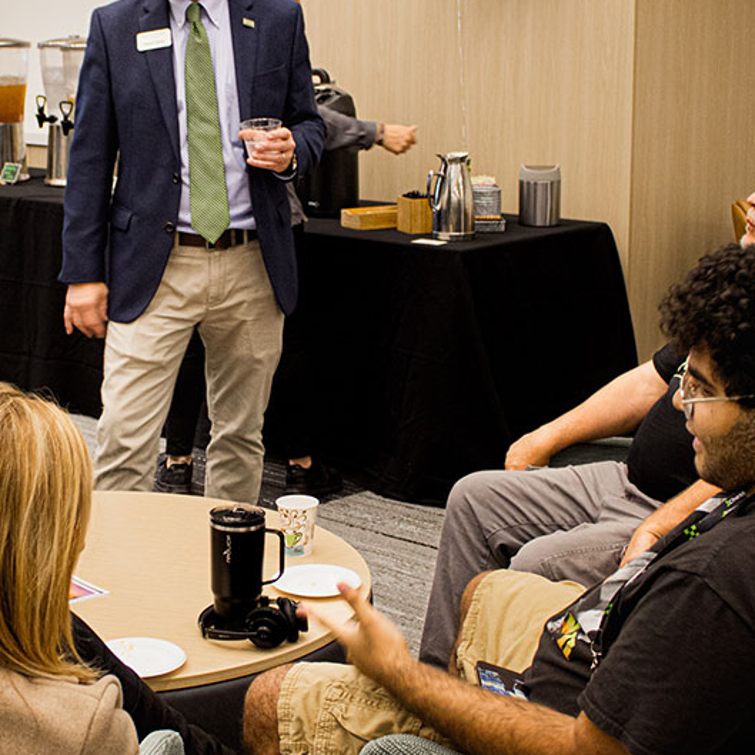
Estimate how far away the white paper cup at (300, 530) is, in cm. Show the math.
Opposite edges: (294, 494), (305, 556)
Physical size parallel to the image plane ~ 10.7 cm
Apparent size = sqrt((305 - 294)**2 + (556 - 494)**2) = 63 px
Focal length ~ 1530 px
Depth = focal length * physical size / apparent size = 1530 * 10.7 / 63 = 259.9 cm
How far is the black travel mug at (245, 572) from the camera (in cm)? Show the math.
Opposite edges: (237, 506), (239, 624)
Physical size parallel to the image plane ~ 17.4 cm
Apparent size = sqrt((239 - 237)**2 + (624 - 506)**2) = 118 px
Depth = focal length * physical size / apparent size = 1530 * 17.4 / 118 = 225.6 cm
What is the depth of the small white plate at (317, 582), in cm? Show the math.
Opposite edges: (274, 581), (361, 582)
Physical size parallel to the image plane ~ 14.0 cm
Apparent size = sqrt((361 - 274)**2 + (582 - 581)**2) = 87 px
Depth = focal length * physical size / apparent size = 1530 * 14.0 / 87 = 246.2 cm
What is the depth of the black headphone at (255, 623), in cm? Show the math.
Opposite edges: (198, 621), (307, 621)
Physical size parallel to the image plane ~ 16.2 cm
Apparent size = 307 - 198 = 109 px
Depth = focal length * physical size / apparent size = 1530 * 16.2 / 109 = 227.4 cm
